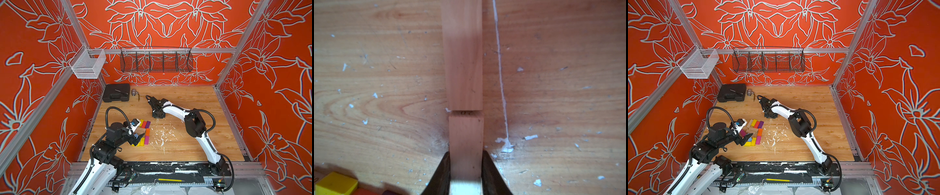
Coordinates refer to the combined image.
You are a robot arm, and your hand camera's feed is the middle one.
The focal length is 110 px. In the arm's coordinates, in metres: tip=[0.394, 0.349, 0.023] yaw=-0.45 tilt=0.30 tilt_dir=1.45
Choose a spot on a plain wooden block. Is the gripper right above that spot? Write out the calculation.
Plain wooden block: pixel (466, 135)
Going straight down, the gripper lands at: (467, 157)
Error right in the image ≈ 0.000 m
Error up in the image ≈ 0.025 m
Image right, in the arm's axes = (cos(yaw), sin(yaw)) = (cos(-0.45), sin(-0.45)) = (0.900, -0.435)
Image up, in the arm's axes = (-sin(yaw), cos(yaw)) = (0.435, 0.900)
Move = error right · image right + error up · image up = 0.000 · (0.900, -0.435) + 0.025 · (0.435, 0.900) = (0.011, 0.023) m
Goal = tip + move = (0.394, 0.349) + (0.011, 0.023) = (0.405, 0.372) m
Distance to move = √(0.011² + 0.023²) = 0.025 m
Lined up (within 0.02 m)? 0.025 ≥ 0.02, so no
